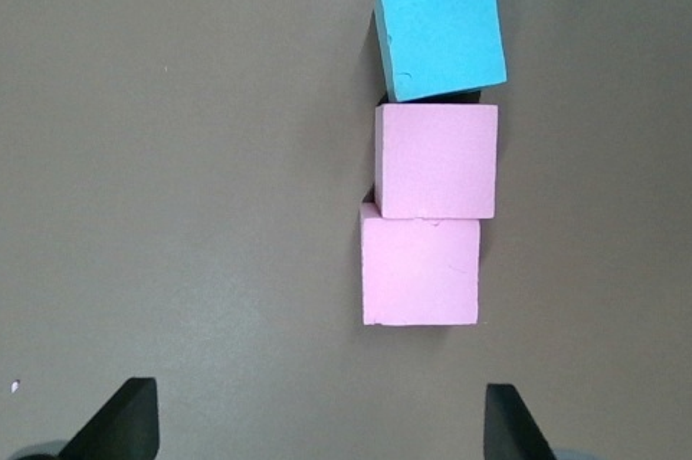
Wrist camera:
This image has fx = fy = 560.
Left or right of the gripper: the light blue foam cube? -> right
Tell me if the pink block near (433, 148) is further right than the fingers. True or false? -> True.
What's the image-vertical offset of the pink block near (433, 148) from the gripper's line in the wrist camera, in centimetres? -> up 7.8
Quick one: fingertip distance to the lilac-pink block near (420, 263), in centimetres? Just the number. -> 15.0
